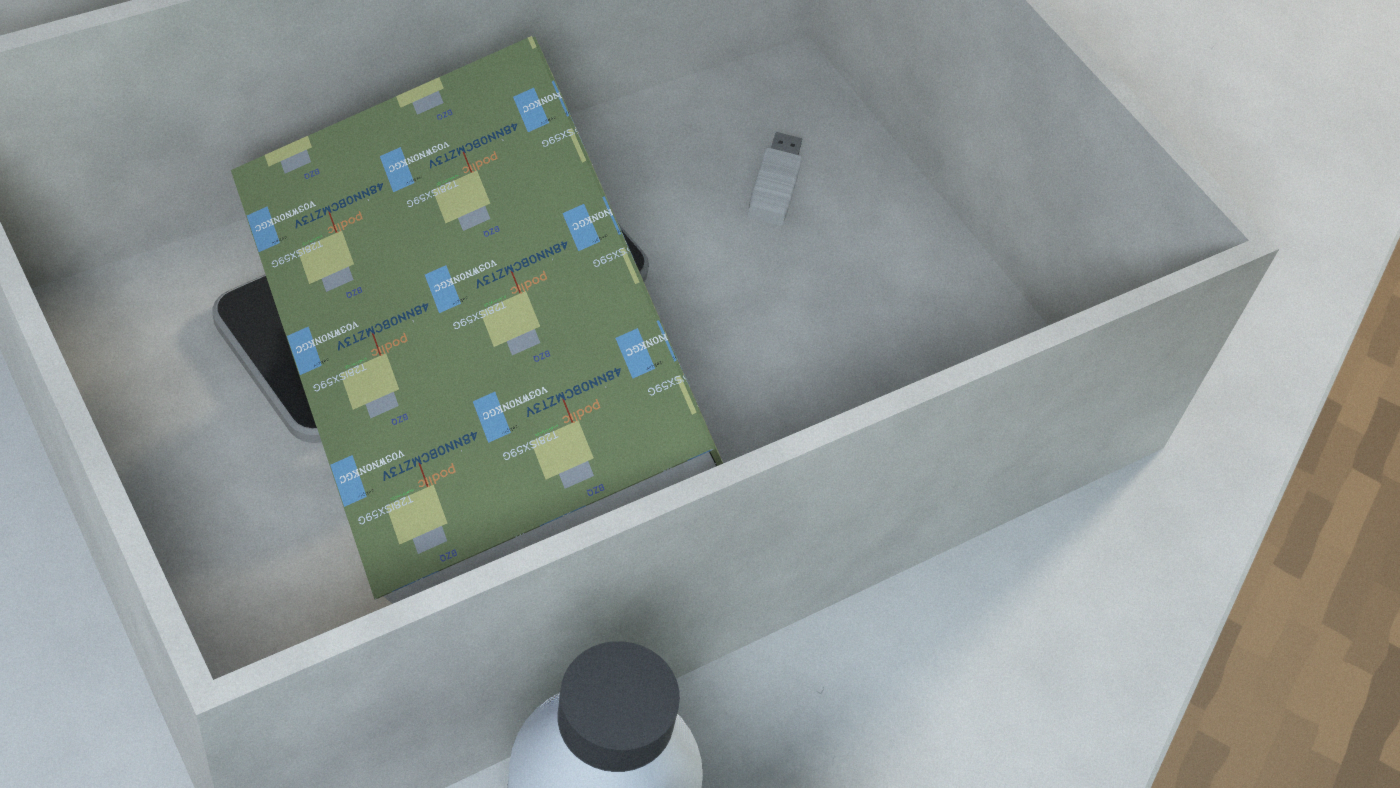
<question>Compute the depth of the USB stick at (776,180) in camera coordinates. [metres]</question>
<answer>0.744 m</answer>
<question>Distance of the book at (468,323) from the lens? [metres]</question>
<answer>0.591 m</answer>
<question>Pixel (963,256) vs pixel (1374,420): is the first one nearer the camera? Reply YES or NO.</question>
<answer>YES</answer>
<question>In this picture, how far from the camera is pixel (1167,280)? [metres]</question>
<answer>0.588 m</answer>
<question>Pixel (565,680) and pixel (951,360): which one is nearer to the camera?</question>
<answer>Pixel (565,680)</answer>
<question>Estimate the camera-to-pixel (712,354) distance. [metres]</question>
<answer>0.696 m</answer>
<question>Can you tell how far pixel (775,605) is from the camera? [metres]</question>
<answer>0.611 m</answer>
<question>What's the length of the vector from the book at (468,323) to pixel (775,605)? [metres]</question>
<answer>0.142 m</answer>
